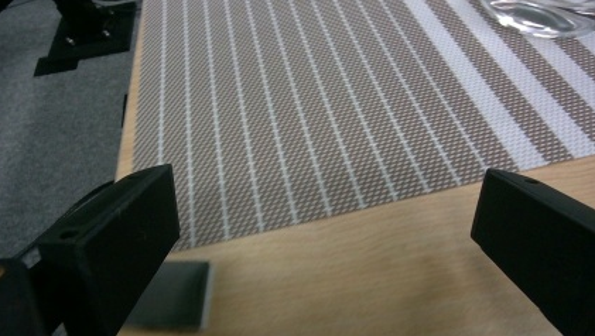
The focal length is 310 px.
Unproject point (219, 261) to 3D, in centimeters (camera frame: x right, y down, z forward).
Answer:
(-2.8, 3.3, 10.8)

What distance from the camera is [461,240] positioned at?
0.349ft

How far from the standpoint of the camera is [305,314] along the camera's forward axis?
0.098m

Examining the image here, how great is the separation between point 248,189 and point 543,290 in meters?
0.094

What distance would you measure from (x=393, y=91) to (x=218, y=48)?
0.316 feet

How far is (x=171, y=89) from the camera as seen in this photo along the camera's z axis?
154 millimetres

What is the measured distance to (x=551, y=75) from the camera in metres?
0.142

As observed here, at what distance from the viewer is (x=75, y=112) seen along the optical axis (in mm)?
978

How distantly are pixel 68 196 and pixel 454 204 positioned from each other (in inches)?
38.53

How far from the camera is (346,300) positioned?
9.9 cm

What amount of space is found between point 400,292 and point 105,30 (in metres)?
1.410

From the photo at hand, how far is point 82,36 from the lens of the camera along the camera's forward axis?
3.787 ft

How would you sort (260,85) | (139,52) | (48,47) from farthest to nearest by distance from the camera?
(48,47)
(139,52)
(260,85)

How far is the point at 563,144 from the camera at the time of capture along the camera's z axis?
12.3 cm

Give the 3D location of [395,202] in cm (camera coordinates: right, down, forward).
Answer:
(3.7, 1.3, 11.5)

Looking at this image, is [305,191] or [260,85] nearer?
[305,191]

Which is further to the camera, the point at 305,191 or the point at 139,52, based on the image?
the point at 139,52

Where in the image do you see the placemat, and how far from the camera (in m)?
(315,105), 0.142 m
